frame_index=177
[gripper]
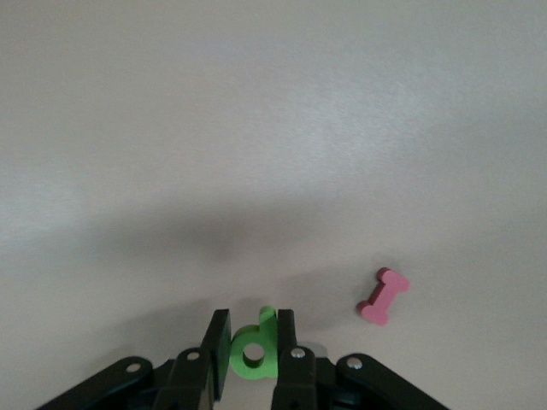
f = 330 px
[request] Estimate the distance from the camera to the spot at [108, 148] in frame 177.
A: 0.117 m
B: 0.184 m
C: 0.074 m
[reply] B
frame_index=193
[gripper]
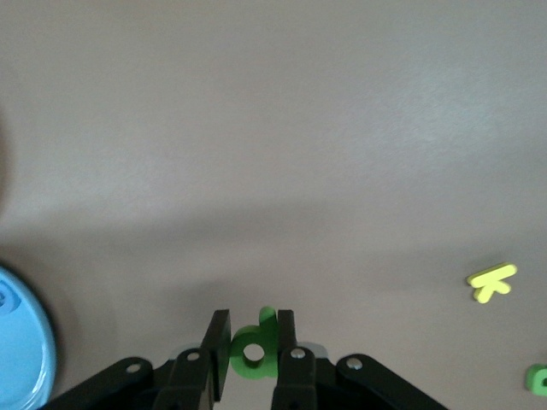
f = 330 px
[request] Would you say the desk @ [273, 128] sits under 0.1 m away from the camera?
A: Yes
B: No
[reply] B
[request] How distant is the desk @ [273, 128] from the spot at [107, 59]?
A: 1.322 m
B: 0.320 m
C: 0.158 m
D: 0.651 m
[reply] C
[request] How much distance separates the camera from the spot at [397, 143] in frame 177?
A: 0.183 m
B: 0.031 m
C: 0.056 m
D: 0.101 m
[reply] A
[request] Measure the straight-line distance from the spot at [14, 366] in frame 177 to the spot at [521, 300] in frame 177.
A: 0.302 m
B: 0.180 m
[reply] A
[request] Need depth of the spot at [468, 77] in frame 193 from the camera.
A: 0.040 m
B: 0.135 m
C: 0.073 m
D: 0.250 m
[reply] D
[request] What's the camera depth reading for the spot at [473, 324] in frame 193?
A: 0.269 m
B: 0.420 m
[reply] A
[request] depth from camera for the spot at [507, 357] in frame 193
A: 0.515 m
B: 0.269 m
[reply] B
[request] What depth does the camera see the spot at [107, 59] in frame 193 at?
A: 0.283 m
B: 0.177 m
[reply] A
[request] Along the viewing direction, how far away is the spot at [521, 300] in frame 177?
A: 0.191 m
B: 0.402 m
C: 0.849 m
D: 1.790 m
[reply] A
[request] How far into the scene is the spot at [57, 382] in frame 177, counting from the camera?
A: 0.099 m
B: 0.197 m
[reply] B
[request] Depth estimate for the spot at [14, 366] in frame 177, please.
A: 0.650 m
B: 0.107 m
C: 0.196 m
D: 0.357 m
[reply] C
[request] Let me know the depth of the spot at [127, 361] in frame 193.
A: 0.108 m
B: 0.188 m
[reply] A
